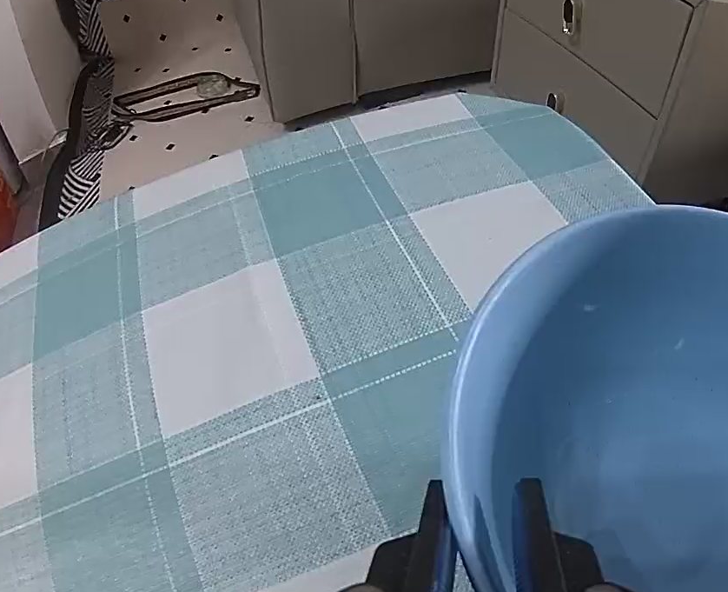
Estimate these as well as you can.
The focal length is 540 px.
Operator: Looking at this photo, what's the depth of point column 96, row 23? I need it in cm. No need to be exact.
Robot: 136 centimeters
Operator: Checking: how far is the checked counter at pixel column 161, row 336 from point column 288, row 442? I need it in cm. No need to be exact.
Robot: 9 centimeters
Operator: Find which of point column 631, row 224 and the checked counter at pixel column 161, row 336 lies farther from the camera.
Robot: the checked counter at pixel column 161, row 336
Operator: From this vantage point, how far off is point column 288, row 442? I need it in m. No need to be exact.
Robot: 0.21 meters
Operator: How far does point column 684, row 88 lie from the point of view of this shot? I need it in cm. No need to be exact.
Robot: 53 centimeters
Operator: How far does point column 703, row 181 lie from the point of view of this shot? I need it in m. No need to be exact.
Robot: 0.68 meters
